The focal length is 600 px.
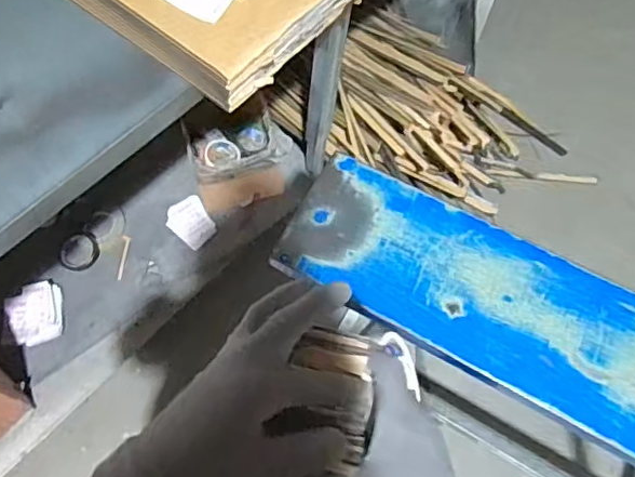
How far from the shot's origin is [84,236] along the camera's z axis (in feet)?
4.831

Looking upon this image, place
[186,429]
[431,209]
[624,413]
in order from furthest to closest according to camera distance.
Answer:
[431,209], [624,413], [186,429]

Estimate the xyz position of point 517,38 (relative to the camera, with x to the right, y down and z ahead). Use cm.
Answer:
(67.8, -69.2, 209.0)

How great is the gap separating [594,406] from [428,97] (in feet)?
3.524

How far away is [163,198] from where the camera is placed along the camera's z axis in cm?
153.5

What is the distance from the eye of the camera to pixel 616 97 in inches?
79.02

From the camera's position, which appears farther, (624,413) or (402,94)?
(402,94)

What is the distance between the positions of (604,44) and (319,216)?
166.5 centimetres

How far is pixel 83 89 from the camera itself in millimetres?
863

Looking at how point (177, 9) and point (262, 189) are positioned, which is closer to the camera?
point (177, 9)

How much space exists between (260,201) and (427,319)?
85.2 centimetres

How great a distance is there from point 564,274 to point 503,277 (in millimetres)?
72

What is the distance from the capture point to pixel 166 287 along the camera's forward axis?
1.453m

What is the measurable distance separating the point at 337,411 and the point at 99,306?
113.5 cm

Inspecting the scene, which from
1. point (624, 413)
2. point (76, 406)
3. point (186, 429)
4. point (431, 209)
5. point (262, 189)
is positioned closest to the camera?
point (186, 429)

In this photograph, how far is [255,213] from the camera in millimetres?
1536

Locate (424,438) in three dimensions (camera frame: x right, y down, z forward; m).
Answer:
(0.072, 0.137, 0.456)

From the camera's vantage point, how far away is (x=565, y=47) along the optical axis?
6.762 feet

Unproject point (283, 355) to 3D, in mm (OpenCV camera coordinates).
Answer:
(-24, 73, 398)

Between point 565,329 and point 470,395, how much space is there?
0.855 m

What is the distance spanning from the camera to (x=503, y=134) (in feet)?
5.852

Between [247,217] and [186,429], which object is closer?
[186,429]

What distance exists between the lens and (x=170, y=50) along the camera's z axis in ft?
2.792
